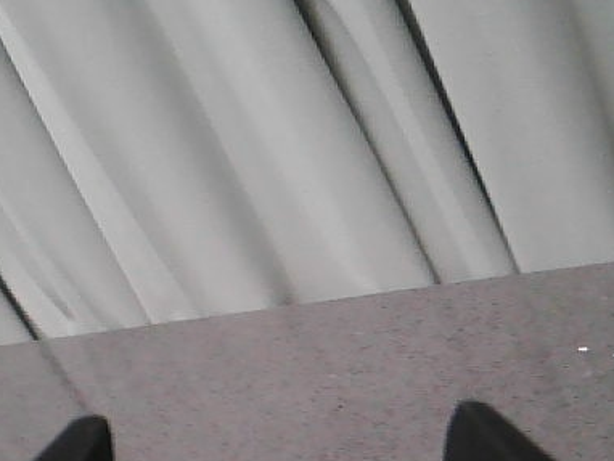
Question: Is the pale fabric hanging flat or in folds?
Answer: It's hanging in folds.

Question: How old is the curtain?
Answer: I can't tell its age from the photo.

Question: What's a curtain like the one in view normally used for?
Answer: It's normally used to block light or give privacy.

Question: Compute the norm of the vector from the curtain at (243, 95) to the surface at (243, 450). Reply in plain English.
Answer: roughly 30.5 centimeters

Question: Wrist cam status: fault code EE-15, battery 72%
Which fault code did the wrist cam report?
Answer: It reported fault code EE-15.

